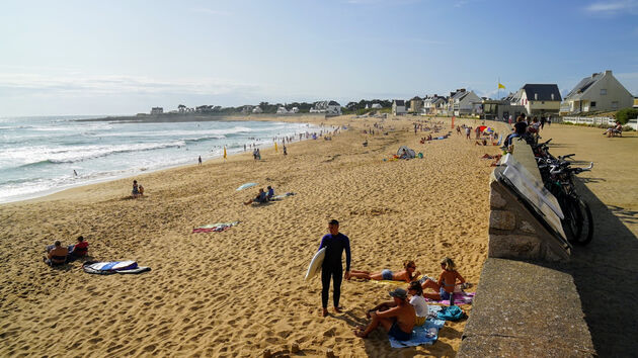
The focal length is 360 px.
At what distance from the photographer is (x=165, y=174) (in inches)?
1024

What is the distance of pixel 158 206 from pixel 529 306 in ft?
50.3

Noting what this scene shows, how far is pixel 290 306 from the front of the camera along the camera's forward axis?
5.86 m

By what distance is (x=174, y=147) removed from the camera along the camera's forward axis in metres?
48.4

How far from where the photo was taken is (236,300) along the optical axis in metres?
6.42

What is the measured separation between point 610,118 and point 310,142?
30.8 metres

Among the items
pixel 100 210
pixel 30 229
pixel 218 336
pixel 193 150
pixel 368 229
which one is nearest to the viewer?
pixel 218 336

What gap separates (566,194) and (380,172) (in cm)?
1173

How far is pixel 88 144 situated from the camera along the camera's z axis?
181ft

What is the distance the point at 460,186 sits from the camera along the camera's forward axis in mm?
12852

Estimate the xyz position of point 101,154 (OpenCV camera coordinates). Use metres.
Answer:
(-25.03, -2.86, 41.34)

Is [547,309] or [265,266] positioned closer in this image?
[547,309]

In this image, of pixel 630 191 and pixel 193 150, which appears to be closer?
pixel 630 191

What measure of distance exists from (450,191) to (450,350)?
8844mm

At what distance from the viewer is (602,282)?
4605mm

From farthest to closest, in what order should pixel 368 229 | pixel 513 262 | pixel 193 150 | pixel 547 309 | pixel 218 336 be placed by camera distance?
1. pixel 193 150
2. pixel 368 229
3. pixel 218 336
4. pixel 513 262
5. pixel 547 309

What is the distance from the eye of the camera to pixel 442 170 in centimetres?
1658

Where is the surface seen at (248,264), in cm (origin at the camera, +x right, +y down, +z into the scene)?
(-160, 195, 818)

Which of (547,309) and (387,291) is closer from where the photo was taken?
(547,309)

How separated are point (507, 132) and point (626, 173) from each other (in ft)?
44.6

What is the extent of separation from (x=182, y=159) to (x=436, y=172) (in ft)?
90.2

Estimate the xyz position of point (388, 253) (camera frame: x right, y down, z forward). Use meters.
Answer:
(1.49, 1.60, 7.73)

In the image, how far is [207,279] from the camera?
25.0ft
